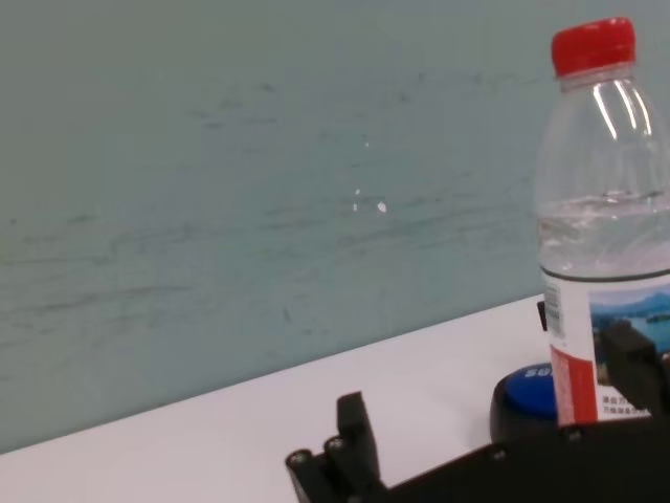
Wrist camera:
In this image, the depth of point (514,177) is roughly 0.624 meters.
Point (487,53) has a depth from the camera of 0.589 meters.
Point (528,353) lies at roughly 0.513 meters from the camera.
The vector from point (587,169) to point (528,353) has a length of 0.282 meters.
The camera sees point (290,30) at a depth of 0.516 meters.
Point (187,87) sits 0.492 meters from the camera.
